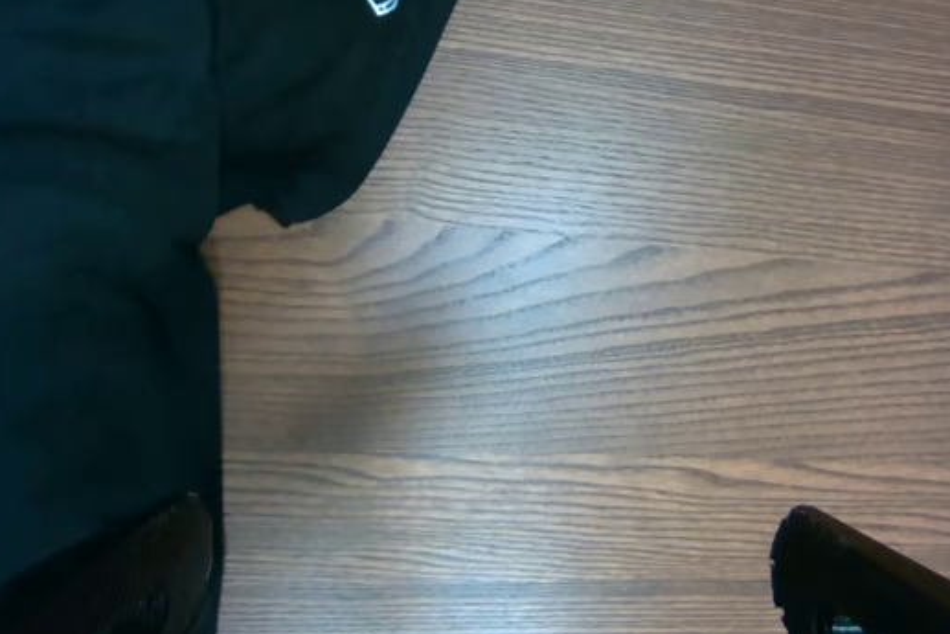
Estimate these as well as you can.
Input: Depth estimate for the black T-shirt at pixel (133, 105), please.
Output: About 10.1 inches.
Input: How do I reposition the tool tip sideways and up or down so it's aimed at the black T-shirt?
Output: Left: 6.2 inches / up: 1.6 inches.
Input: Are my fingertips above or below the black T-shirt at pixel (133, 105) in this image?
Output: Below.
